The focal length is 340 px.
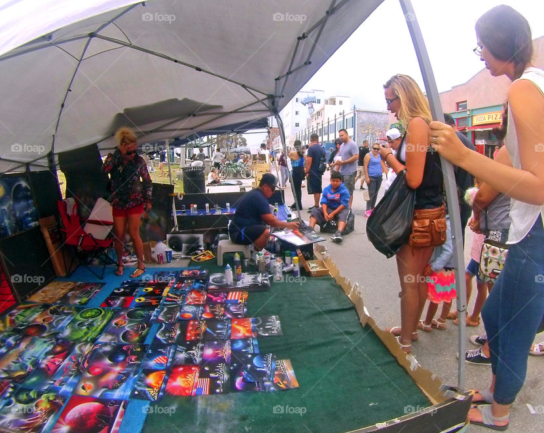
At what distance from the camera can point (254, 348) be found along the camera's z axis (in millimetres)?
2858

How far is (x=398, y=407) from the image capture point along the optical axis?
86.4 inches

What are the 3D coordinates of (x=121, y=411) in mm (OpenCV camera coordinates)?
(-965, 1247, 2230)

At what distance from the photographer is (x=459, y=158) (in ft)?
4.98

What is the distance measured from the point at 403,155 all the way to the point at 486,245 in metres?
1.00

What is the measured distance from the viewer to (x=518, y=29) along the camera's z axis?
1432 mm

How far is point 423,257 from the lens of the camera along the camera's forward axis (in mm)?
2402

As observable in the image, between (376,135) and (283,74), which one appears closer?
(283,74)

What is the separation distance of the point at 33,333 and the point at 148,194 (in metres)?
2.03

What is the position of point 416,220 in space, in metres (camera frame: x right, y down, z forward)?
(0.98, 0.02, 2.27)

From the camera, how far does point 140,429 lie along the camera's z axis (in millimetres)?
2095

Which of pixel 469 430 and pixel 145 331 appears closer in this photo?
pixel 469 430

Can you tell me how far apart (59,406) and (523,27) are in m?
3.36

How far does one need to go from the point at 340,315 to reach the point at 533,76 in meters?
2.48

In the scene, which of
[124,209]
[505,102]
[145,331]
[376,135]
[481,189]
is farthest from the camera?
[376,135]

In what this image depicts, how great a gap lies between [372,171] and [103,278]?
217 inches

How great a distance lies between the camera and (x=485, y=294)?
2.97 metres

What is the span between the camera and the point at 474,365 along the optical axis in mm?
2627

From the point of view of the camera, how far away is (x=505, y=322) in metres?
1.75

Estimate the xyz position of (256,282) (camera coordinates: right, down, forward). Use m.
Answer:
(-0.19, 0.79, 4.10)

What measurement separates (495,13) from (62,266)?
512 centimetres

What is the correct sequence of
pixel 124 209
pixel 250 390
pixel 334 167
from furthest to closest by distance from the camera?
pixel 334 167
pixel 124 209
pixel 250 390
